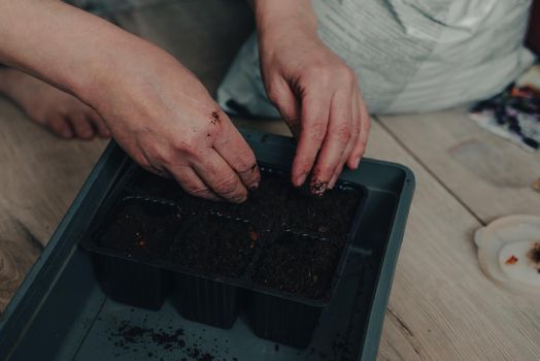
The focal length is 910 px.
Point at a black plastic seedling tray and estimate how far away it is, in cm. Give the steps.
Location: (254, 254)
Edges: (82, 243), (344, 258)
Span in pixels = √((344 - 82)² + (258 - 243)²) = 262 px
Real span ≈ 17.5 cm
Depth = focal length · real span / span in pixels = 910 · 17.5 / 262 = 60.8 cm
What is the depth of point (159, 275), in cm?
60.0
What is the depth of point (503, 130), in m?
0.792
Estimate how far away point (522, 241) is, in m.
0.684
